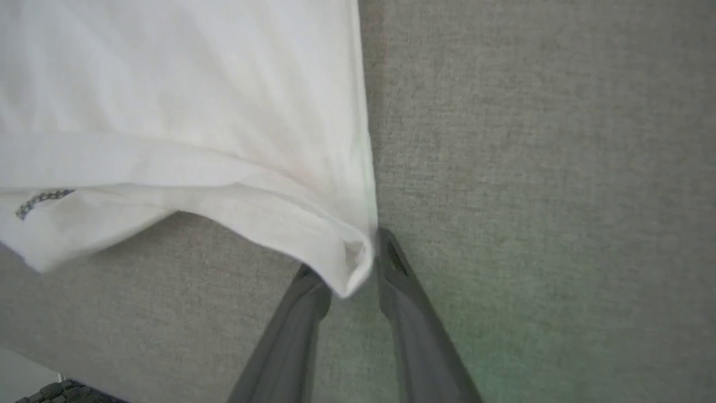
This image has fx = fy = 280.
Is point column 170, row 256 more distant from the camera than 30 centimetres? Reply YES or NO. NO.
distance camera point column 155, row 111
In cm, please. Reply in plain English. 10.7 centimetres, roughly.
I'd like the distance from the camera to the garment at column 167, row 83. In cm, please. Reply in plain English. 10.7 centimetres.
Looking at this photo, what's the depth of point column 155, row 376 (cm)? Reply in plain English. I'd estimate 11.1 centimetres.
So how far away from us is point column 117, row 148 in this picture (cm)? Reply in plain English. Somewhere near 10.5 centimetres.
I'd like the distance from the camera to point column 348, row 22. In cm, please. Reply in plain English. The depth is 9.8 centimetres.
